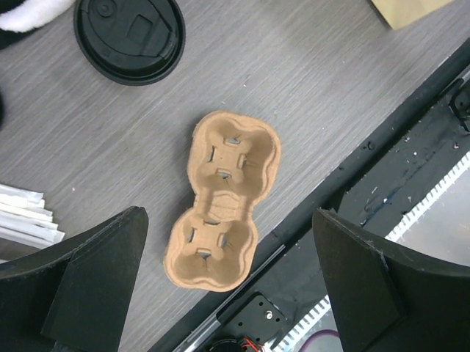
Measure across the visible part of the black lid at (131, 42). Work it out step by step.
True size ≈ 8.3 cm
Endpoints: (78, 42), (183, 42)
Size in pixels = 183 − 78 = 105 px
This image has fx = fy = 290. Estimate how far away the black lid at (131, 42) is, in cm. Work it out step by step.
Depth = focal length × true size / size in pixels = 290 × 8.3 / 105 = 22.9 cm
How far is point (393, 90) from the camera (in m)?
0.42
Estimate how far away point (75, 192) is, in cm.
33.2
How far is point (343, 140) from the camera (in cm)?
41.0
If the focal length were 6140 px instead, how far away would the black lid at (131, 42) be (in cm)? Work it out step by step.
Depth = focal length × true size / size in pixels = 6140 × 8.3 / 105 = 485.4 cm
